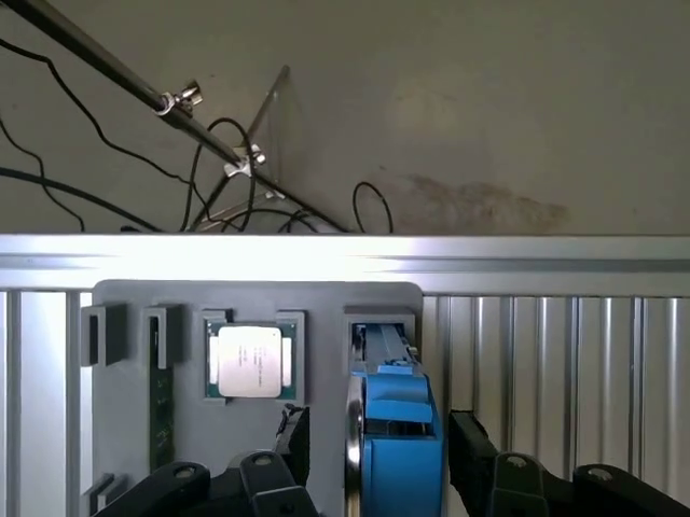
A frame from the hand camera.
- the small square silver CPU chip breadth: 0.04 meters
